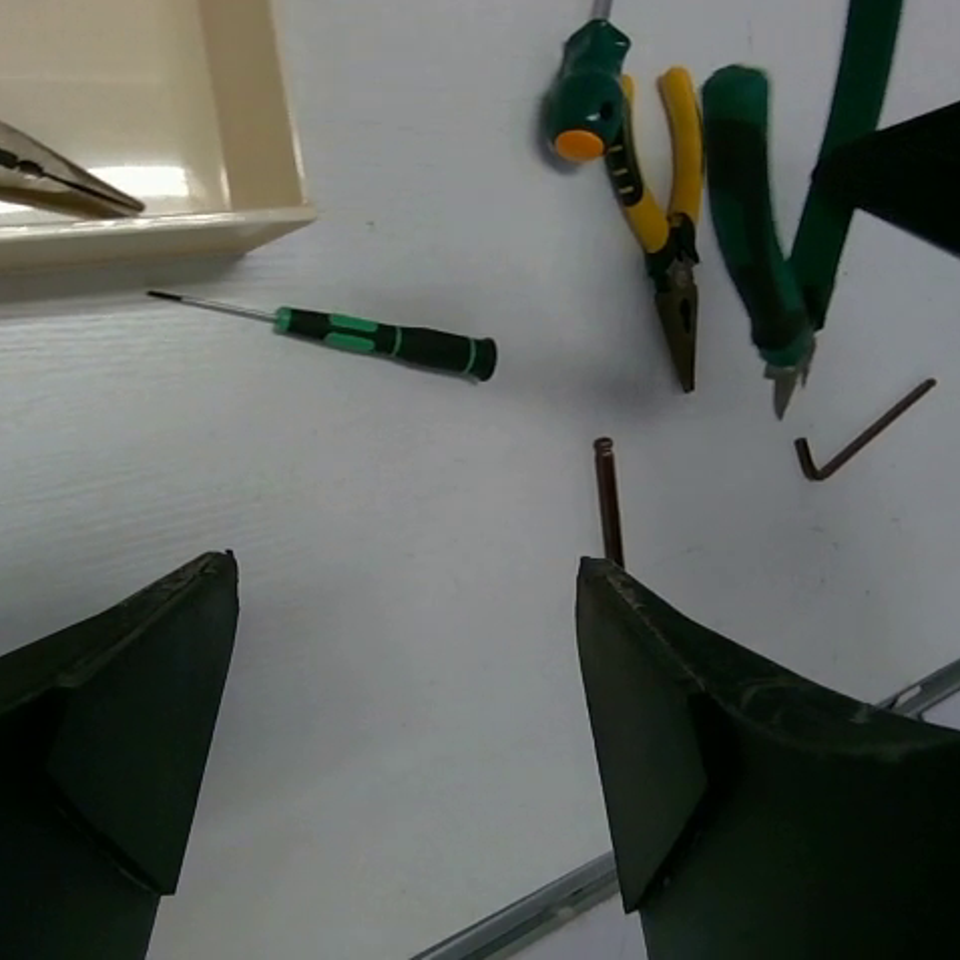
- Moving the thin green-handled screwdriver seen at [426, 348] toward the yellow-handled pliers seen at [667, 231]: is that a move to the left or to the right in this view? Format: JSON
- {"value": "right"}
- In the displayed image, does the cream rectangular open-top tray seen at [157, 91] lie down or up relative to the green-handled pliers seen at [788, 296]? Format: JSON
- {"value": "up"}
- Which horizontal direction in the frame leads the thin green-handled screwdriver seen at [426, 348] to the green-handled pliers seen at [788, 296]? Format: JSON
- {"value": "right"}
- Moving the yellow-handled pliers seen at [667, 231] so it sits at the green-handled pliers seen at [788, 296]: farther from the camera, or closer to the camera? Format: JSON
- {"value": "closer"}
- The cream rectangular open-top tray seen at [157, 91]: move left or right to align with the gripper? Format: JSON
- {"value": "right"}
